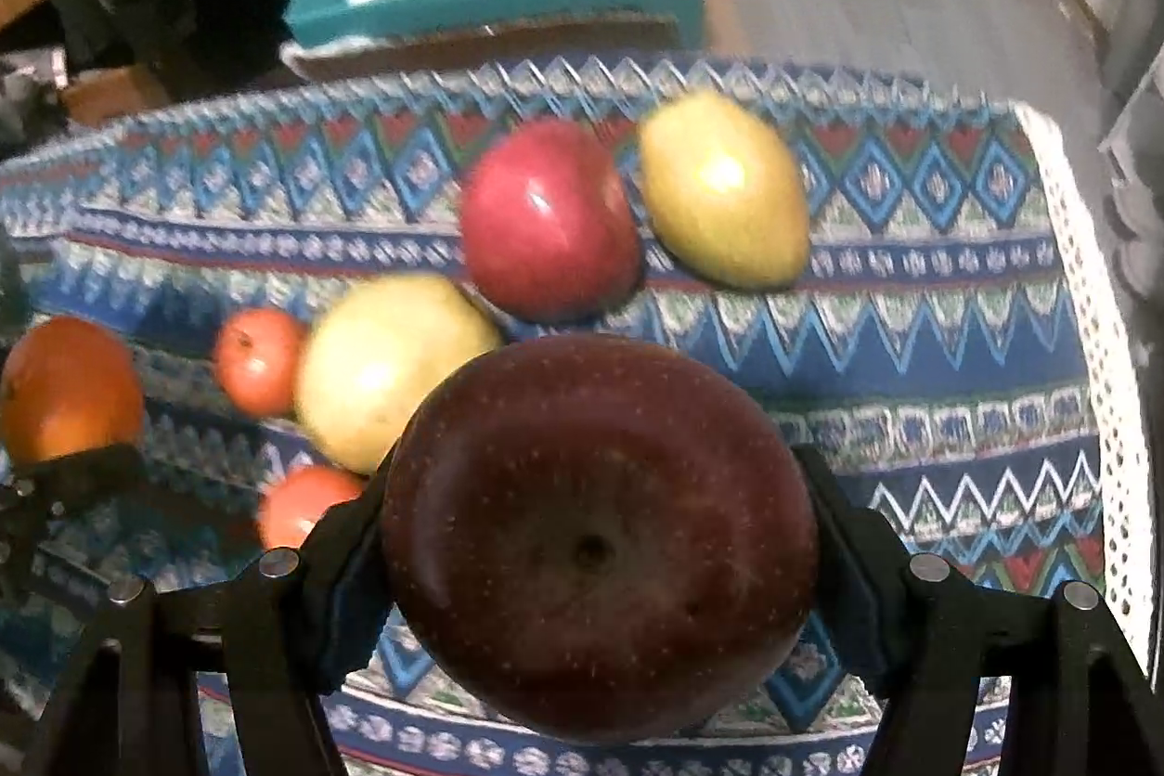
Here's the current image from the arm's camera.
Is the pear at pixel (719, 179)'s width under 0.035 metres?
Nope
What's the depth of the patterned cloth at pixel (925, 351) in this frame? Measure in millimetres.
209
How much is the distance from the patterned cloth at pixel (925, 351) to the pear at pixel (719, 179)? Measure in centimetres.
11.2
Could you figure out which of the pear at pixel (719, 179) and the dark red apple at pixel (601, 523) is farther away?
pear
